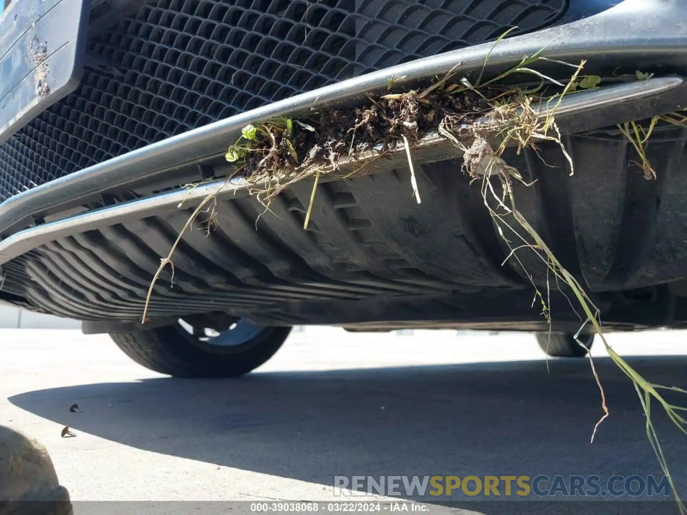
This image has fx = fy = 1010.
- camera to the black wheel at pixel 203,347 distance pls
Use centimetres. A rough figure will do. Write numbers in words.
- two hundred ninety-two centimetres
- camera to the clump of dirt distance pls
Use centimetres. A rough figure will do. Write numbers in words.
- one hundred thirty-five centimetres
- camera to the surface at 362,111 distance pls
Use centimetres. A rough figure will do. Write numbers in words.
- one hundred thirty-four centimetres
- camera to the surface at 228,67 distance pls
Use centimetres. A rough figure will do. Write numbers in words.
- one hundred sixty-one centimetres
- camera to the surface at 299,161 distance pls
Use centimetres. A rough figure will do. Write numbers in words.
- one hundred thirty-nine centimetres
- camera to the surface at 452,171 distance pls
Use centimetres. A rough figure will do. Write numbers in words.
- one hundred forty-two centimetres
- I want to know how far the clump of dirt at pixel 353,132 is from the surface at 452,171. Use centimetres. A rough figure will do. Write numbers in words.
- sixteen centimetres
- How far is the black wheel at pixel 203,347 away from the surface at 228,67 (centimetres)? A rough figure will do. Write numbers in words.
- one hundred forty-four centimetres
